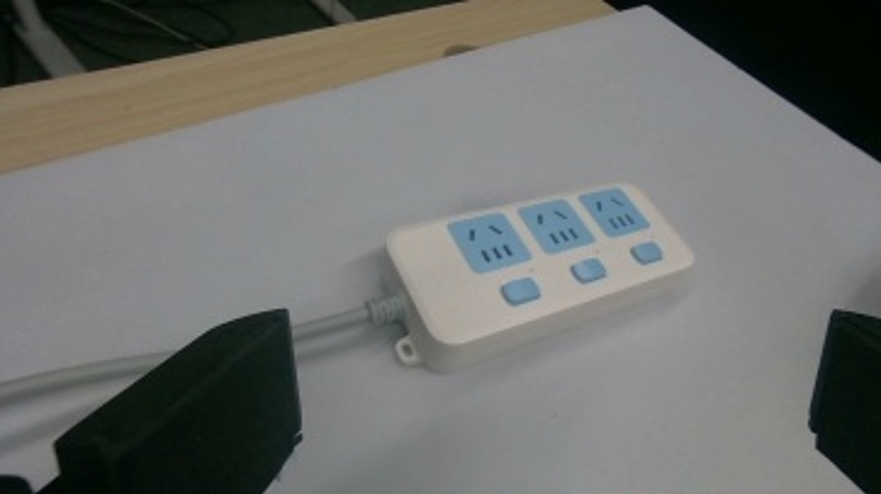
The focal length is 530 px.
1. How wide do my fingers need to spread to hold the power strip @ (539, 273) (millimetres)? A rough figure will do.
74
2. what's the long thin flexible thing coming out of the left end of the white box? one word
Cable
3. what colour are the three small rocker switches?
The three switches are light blue.
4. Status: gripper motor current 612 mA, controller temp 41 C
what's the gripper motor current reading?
612 mA
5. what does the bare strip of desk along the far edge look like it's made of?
Light wood
